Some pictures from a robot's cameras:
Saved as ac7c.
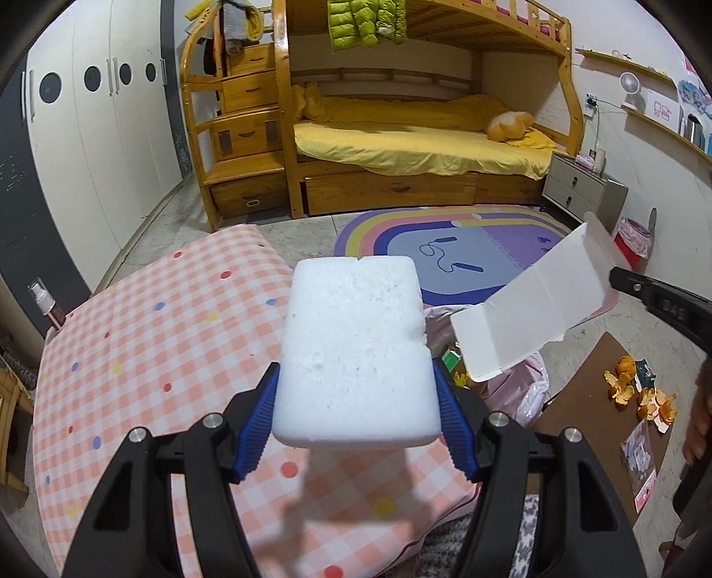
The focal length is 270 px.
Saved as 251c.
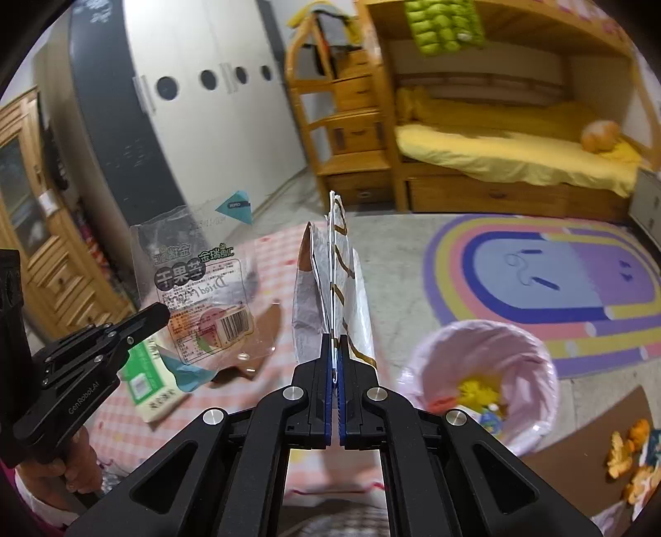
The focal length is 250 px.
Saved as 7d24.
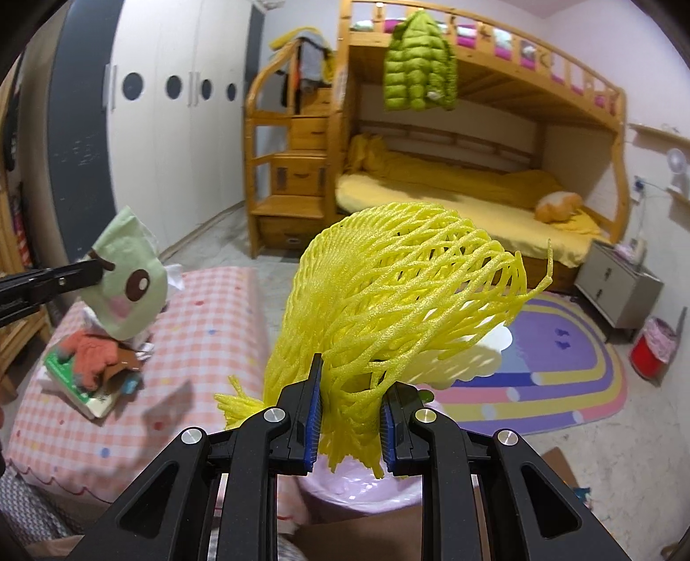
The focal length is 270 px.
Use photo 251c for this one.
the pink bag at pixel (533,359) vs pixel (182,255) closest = pixel (182,255)
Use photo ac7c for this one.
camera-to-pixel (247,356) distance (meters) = 0.231
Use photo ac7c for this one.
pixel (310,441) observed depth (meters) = 0.090
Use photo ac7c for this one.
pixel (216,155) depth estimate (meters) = 1.251
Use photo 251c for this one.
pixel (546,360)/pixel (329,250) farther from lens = pixel (546,360)
